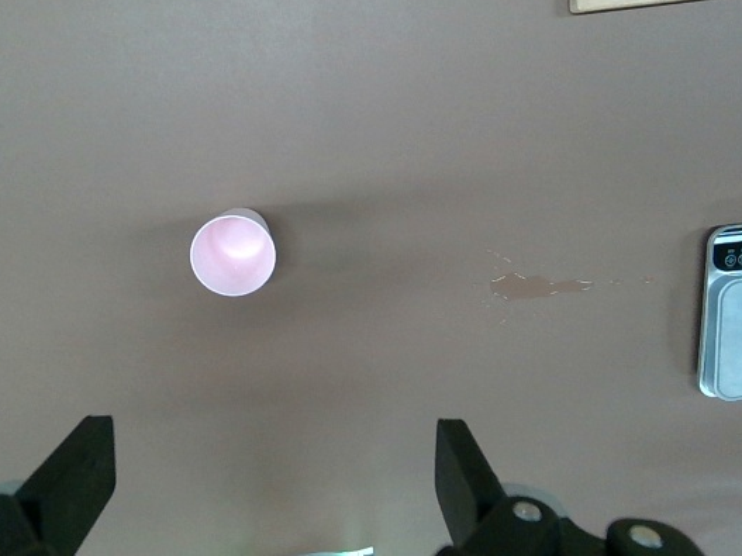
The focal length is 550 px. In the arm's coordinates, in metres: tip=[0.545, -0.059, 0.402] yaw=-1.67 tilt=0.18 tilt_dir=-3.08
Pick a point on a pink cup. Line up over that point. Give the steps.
Pink cup: at (231, 252)
Going straight down, the gripper lands at: (290, 179)
Gap right in the picture: about -0.062 m
Gap up in the picture: about -0.072 m
Picture right, in the arm's axes = (cos(yaw), sin(yaw)) = (cos(-1.67), sin(-1.67)) = (-0.099, -0.995)
Picture up, in the arm's axes = (-sin(yaw), cos(yaw)) = (0.995, -0.099)
Move = gap right * picture right + gap up * picture up = -0.062 * (-0.099, -0.995) + (-0.072) * (0.995, -0.099) = (-0.066, 0.069) m
Target = tip + move = (0.545, -0.059) + (-0.066, 0.069) = (0.479, 0.010) m
Length of the move = sqrt((-0.066)^2 + 0.069^2) = 0.095 m
Already lined up (within 0.02 m)? 0.095 >= 0.02, so no
